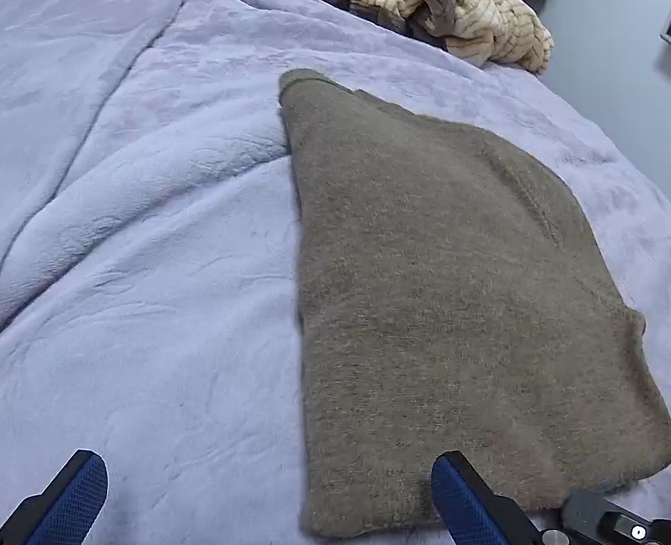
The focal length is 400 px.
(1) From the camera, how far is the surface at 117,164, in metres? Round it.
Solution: Close to 0.23 metres.
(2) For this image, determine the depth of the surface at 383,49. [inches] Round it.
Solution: I'd say 18 inches.
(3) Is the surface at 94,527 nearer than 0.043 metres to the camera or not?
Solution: No.
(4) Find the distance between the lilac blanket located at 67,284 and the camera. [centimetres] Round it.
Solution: Estimated at 17 centimetres.
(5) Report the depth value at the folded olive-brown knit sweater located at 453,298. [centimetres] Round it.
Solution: About 17 centimetres from the camera.
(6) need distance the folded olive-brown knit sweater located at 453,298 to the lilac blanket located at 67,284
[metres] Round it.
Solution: My estimate is 0.18 metres.
